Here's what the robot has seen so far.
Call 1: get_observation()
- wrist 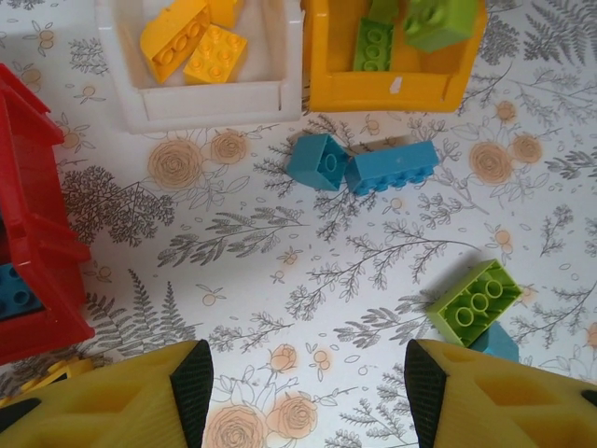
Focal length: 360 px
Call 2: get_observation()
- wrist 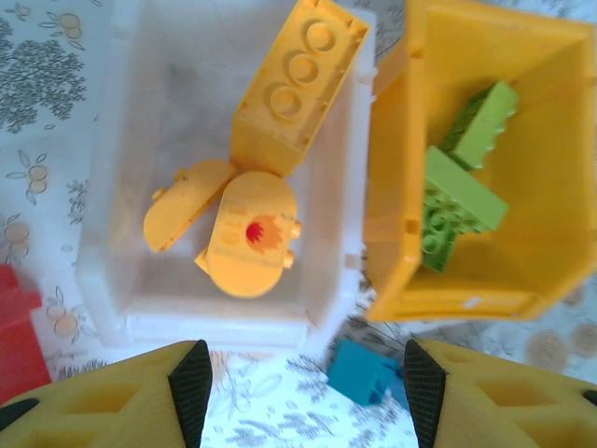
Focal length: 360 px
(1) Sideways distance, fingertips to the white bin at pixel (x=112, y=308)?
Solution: 3.5 inches to the left.
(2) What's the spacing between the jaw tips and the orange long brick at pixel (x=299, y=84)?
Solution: 4.1 inches.
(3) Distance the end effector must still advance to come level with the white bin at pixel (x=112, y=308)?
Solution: 2.4 inches.
